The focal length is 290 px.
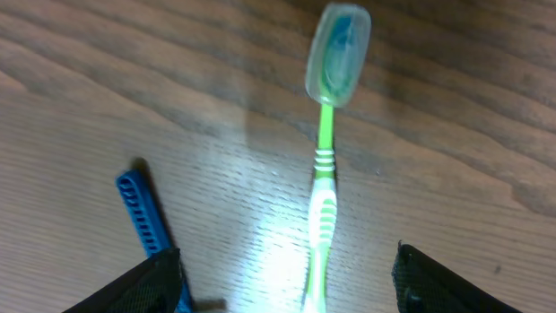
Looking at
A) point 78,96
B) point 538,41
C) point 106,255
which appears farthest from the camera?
point 106,255

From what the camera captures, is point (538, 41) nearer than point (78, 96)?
Yes

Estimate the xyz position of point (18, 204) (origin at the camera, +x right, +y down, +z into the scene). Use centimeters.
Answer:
(-14.7, 2.7, 16.5)

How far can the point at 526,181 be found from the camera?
136 millimetres

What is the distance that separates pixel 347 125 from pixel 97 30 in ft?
0.394

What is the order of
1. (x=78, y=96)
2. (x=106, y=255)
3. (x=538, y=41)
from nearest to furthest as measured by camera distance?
1. (x=538, y=41)
2. (x=78, y=96)
3. (x=106, y=255)

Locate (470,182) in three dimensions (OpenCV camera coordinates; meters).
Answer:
(0.093, 0.013, 0.138)

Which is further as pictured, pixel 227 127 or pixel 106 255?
pixel 106 255

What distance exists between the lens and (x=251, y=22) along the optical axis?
0.123 metres

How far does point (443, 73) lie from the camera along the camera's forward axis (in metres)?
0.123

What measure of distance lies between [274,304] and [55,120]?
156 millimetres

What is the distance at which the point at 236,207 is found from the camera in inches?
6.05

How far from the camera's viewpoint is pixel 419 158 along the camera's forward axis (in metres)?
0.137

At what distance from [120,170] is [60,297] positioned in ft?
0.351

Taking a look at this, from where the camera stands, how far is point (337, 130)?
0.135 m

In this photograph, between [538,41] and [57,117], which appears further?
[57,117]

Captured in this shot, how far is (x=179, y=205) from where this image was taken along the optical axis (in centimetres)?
15.6

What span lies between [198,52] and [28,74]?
85 millimetres

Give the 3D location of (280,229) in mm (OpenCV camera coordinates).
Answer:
(1, 39, 156)

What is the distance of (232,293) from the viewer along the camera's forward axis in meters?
0.173

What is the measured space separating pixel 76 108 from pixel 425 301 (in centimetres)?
16.3

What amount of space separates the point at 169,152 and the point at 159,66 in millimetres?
41

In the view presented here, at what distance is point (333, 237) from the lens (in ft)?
0.508
